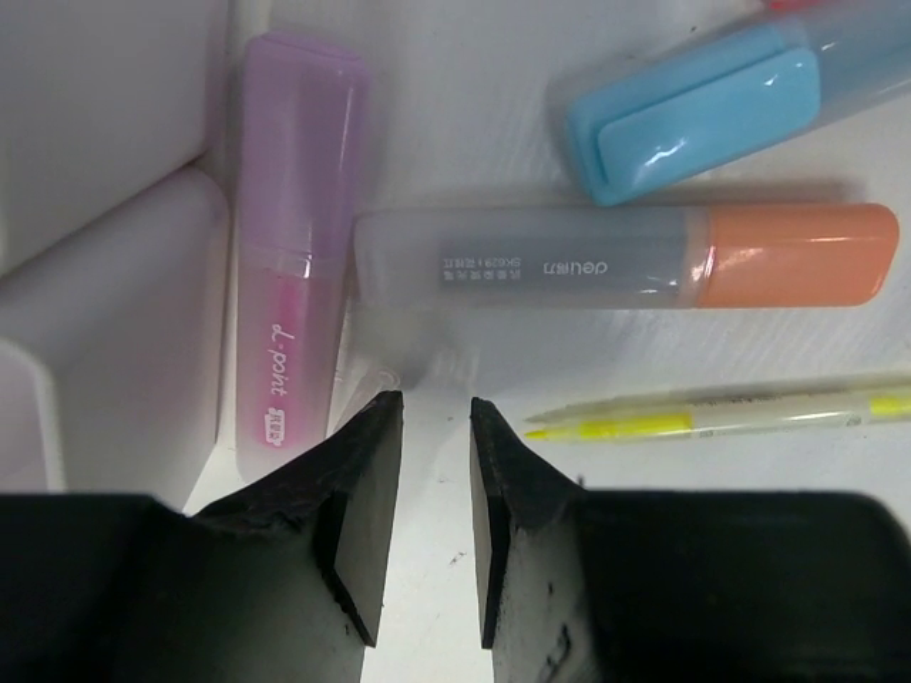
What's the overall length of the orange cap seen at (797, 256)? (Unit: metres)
About 0.040 metres.
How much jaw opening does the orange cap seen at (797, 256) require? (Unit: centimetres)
About 2.2 centimetres.
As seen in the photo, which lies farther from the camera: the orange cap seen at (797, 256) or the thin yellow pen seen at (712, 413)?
The thin yellow pen.
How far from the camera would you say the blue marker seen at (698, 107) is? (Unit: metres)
About 0.104 metres.
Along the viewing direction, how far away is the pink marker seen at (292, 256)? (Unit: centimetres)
About 12.0 centimetres.
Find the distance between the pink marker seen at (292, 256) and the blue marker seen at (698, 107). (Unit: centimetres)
About 8.6 centimetres.
